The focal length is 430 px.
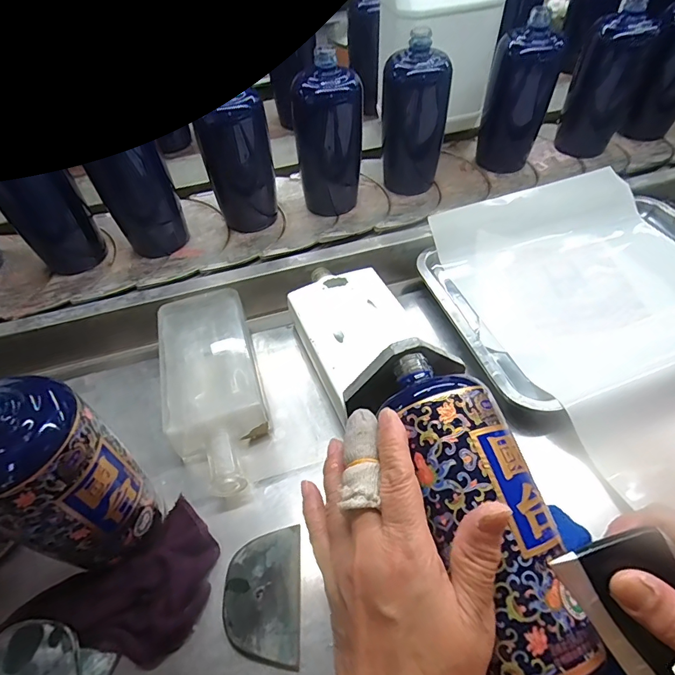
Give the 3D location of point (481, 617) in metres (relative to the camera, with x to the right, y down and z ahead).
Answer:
(0.065, 0.127, 0.197)

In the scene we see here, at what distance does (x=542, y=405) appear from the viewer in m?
0.387

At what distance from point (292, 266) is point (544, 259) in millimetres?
312

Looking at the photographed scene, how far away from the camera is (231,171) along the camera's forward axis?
533 mm

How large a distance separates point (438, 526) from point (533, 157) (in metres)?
0.630

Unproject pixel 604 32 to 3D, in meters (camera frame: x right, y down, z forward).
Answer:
(0.355, -0.405, 0.575)

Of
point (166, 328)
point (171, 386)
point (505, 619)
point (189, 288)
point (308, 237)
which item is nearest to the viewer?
point (505, 619)

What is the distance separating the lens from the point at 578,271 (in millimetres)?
515

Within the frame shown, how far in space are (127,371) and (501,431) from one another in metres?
0.404

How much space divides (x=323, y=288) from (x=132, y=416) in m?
0.241

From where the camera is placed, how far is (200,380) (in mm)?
412

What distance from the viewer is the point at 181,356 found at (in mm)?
428

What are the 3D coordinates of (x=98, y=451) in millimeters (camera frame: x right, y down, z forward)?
(-151, 72, 274)

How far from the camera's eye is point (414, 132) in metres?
0.570

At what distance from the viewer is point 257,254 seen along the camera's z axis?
1.798 ft

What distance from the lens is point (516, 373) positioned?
432 mm

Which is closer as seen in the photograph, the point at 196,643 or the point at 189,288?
the point at 196,643

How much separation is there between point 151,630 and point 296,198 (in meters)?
0.528

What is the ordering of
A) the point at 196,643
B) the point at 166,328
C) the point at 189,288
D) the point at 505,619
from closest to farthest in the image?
the point at 505,619 → the point at 196,643 → the point at 166,328 → the point at 189,288

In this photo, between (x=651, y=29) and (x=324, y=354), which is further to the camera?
(x=651, y=29)

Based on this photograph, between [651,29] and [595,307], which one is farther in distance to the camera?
[651,29]

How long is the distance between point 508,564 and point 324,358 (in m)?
0.240

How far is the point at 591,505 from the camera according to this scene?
371 millimetres
